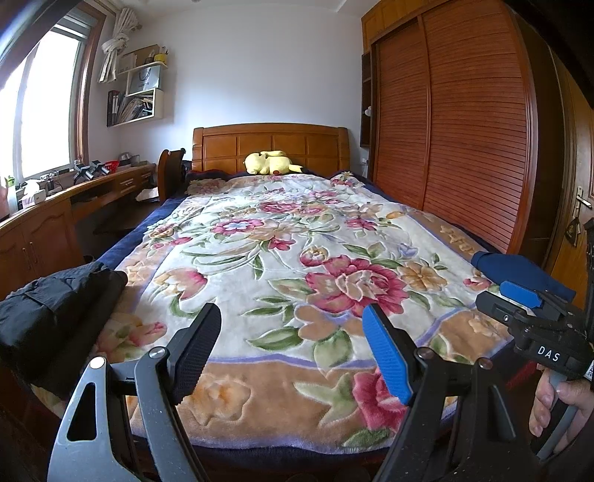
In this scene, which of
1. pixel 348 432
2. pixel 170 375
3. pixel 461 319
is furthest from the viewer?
pixel 461 319

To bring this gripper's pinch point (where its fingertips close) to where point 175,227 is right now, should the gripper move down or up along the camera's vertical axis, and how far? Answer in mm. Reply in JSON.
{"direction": "up", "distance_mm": 120}

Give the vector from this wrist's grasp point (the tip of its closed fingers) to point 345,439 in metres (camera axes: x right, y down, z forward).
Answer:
(0.067, 0.203, 0.073)

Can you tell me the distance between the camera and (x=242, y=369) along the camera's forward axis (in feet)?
0.98

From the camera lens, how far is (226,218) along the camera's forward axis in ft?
3.12

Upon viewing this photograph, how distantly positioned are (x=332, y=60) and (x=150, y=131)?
1797 mm

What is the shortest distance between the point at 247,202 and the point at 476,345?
1177 mm

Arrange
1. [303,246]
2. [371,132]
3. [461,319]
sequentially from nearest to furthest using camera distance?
[461,319], [303,246], [371,132]

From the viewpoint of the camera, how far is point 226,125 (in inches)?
66.54

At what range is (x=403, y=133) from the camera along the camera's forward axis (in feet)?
4.10

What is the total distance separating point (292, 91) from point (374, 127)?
2.600 feet

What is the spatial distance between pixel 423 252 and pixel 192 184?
1.50 meters

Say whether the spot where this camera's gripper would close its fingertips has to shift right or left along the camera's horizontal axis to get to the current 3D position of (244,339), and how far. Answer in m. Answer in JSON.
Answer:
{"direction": "left", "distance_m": 0.082}

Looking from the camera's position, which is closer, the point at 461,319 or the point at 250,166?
the point at 461,319

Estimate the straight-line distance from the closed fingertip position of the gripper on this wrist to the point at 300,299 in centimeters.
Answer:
35.3

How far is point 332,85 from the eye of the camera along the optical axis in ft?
5.53

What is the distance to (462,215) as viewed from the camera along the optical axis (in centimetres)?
88.0

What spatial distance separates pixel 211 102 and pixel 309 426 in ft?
7.08

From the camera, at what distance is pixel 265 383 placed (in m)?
0.28

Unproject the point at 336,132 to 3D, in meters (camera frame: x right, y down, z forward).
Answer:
(0.403, -1.056, 1.862)

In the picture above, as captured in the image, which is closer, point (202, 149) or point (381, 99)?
point (381, 99)

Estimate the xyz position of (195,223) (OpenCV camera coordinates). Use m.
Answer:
(-0.403, -0.106, 0.892)

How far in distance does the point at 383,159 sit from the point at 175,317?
5.535 ft

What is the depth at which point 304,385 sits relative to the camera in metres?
0.28

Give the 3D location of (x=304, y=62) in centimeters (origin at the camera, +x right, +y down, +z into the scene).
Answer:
(11.8, -169.1, 155.6)

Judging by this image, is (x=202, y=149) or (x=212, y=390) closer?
(x=212, y=390)

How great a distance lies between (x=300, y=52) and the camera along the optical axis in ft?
4.95
